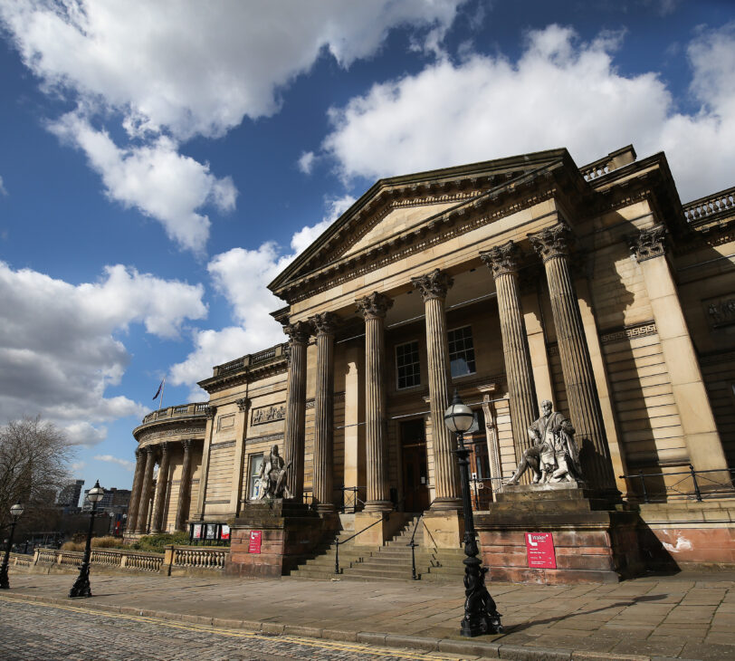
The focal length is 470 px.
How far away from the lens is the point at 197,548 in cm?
1772

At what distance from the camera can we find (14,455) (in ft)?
132

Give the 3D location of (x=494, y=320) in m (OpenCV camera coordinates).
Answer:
(5.26, -0.39, 19.62)

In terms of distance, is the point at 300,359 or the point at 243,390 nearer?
the point at 300,359

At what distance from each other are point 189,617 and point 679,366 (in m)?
13.7

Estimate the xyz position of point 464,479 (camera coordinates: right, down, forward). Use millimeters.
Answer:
(1451, 2220, 7078)

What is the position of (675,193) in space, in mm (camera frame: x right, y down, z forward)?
(10704, -4762, 16484)

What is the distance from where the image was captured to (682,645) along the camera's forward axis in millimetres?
4855

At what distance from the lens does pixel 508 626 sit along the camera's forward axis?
20.5ft

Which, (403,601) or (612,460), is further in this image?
(612,460)

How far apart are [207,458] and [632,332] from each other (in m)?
26.7

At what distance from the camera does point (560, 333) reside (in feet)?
45.0

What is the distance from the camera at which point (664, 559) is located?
11.4 meters

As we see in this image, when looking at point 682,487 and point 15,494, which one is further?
point 15,494

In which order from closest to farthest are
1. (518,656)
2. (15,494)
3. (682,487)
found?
(518,656), (682,487), (15,494)

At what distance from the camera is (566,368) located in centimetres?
1335

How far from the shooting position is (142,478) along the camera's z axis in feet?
138

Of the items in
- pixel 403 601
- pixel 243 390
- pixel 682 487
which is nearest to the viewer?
pixel 403 601

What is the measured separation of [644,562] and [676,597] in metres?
3.98

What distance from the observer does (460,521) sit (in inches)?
543

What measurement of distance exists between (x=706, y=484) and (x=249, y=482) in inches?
908

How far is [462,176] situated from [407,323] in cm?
719

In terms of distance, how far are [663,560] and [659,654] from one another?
333 inches
